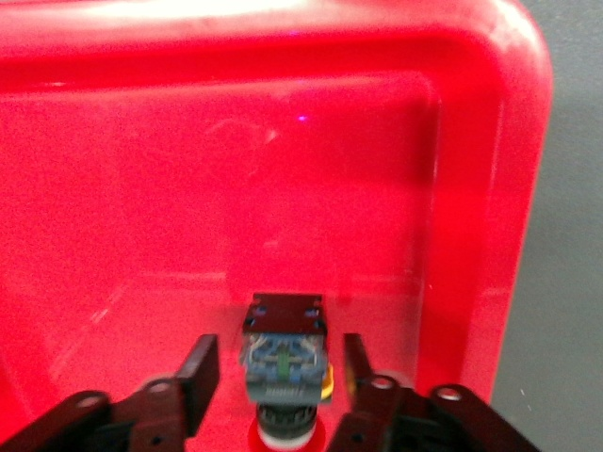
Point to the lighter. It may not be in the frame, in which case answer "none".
none
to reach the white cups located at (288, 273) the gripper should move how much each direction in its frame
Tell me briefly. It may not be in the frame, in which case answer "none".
none
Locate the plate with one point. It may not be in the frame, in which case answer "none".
none
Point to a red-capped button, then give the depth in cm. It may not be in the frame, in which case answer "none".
(285, 332), 15 cm
